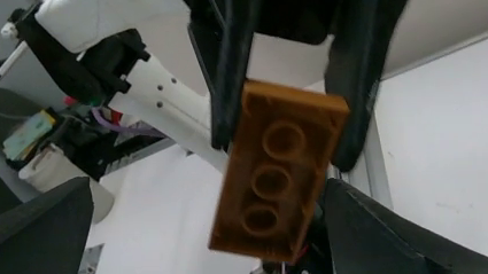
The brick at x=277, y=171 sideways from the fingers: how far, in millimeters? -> 23 mm to the right
